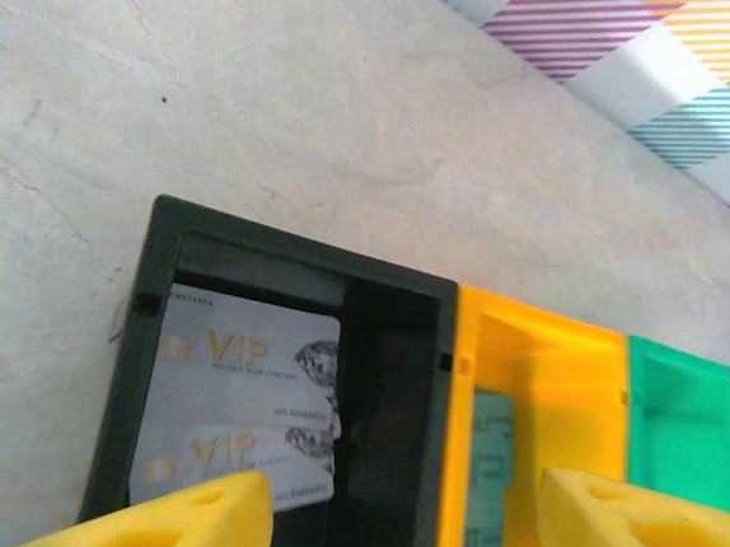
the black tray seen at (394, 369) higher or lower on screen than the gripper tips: Higher.
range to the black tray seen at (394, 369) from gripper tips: 0.13 meters.
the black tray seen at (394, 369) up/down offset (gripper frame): Down: 0.05 meters.
